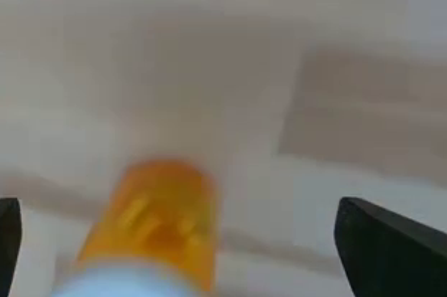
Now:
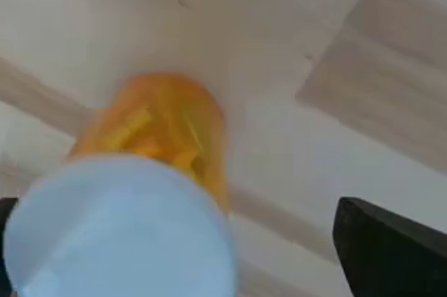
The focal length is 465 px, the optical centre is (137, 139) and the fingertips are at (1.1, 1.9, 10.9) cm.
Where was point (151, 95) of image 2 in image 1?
[147, 182]
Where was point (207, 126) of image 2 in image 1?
[197, 197]
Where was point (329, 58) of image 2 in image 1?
[293, 115]
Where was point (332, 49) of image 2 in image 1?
[291, 108]
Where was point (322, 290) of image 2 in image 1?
out of view
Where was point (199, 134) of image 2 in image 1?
[190, 204]
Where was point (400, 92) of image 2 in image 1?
[363, 127]
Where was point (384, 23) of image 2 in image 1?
[332, 77]
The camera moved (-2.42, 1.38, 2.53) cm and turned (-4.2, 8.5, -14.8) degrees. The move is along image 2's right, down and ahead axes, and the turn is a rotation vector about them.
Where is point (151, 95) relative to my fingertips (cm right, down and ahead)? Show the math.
Same point in image 1: (147, 182)
Lens distortion: small
Corrected for the turn = (147, 182) rotated by (4.2, -8.5, 14.8) degrees = (72, 141)
Disparity in x = 72 − 151 = -79 px
Pixels from centre = 72 − 137 = -65 px
Depth = (focal length × move right − pixels from centre × move ahead) ÷ disparity = (465 × (-2.42) − (-65) × 2.53) ÷ (-79) = (-1125.3 − (-164.45)) ÷ (-79) = -960.85 ÷ (-79) = 12.2 cm
Right of the camera = (x − centre x) × depth ÷ focal length = (151 − 137) × 12.2 ÷ 465 = 0.4 cm
Down from the camera = (y − centre y) × depth ÷ focal length = (95 − 139) × 12.2 ÷ 465 = -1.2 cm
Offset = (right, down, depth) − fingertips = (0.4, -1.2, 12.2) − (1.1, 1.9, 10.9) = (-0.7, -3.1, 1.3) cm
Between the fingers? no
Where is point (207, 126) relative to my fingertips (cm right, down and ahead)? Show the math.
Same point in image 1: (197, 197)
Lens distortion: small
Corrected for the turn = (197, 197) rotated by (4.2, -8.5, 14.8) degrees = (116, 167)
Disparity in x = 116 − 207 = -91 px
Pixels from centre = 116 − 137 = -21 px
Depth = (focal length × move right − pixels from centre × move ahead) ÷ disparity = (465 × (-2.42) − (-21) × 2.53) ÷ (-91) = (-1125.3 − (-53.13)) ÷ (-91) = -1072.17 ÷ (-91) = 11.8 cm
Right of the camera = (x − centre x) × depth ÷ focal length = (207 − 137) × 11.8 ÷ 465 = 1.8 cm
Down from the camera = (y − centre y) × depth ÷ focal length = (126 − 139) × 11.8 ÷ 465 = -0.3 cm
Offset = (right, down, depth) − fingertips = (1.8, -0.3, 11.8) − (1.1, 1.9, 10.9) = (0.7, -2.2, 0.9) cm
Between the fingers? no
